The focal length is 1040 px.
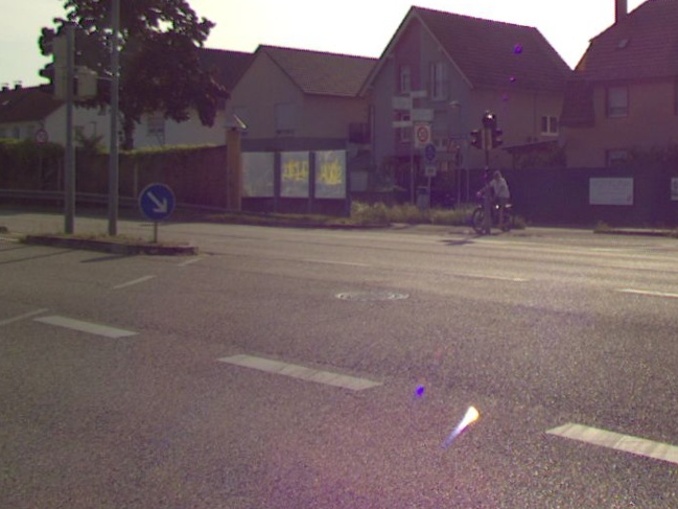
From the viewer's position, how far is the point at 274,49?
69.5 m

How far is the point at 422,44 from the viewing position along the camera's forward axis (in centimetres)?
5785

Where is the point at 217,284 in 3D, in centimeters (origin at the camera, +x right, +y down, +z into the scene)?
(-139, 32, 1269)

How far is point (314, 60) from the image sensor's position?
2788 inches

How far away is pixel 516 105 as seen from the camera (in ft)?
190

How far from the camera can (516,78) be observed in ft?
191

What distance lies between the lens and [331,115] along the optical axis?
222 ft

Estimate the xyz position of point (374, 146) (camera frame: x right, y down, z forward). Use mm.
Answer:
(2151, -6159, 61357)

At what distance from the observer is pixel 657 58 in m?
47.7

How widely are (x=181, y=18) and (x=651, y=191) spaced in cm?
2503

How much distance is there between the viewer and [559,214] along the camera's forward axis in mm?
41172

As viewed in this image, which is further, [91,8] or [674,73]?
[91,8]

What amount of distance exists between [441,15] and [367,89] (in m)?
6.10

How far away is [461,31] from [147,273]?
156 feet

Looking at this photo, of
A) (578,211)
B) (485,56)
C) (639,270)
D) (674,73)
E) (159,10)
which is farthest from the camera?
(485,56)

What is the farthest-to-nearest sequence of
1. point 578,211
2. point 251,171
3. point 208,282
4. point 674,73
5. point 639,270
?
1. point 674,73
2. point 578,211
3. point 251,171
4. point 639,270
5. point 208,282

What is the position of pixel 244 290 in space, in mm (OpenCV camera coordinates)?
(-1008, 368, 11942)

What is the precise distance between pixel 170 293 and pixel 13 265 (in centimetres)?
448

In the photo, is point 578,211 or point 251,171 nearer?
point 251,171

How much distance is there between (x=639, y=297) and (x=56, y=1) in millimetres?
44027

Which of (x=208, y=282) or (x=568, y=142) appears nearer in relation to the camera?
(x=208, y=282)

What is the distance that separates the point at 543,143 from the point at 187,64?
21082 mm

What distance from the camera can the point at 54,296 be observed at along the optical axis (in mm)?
11742
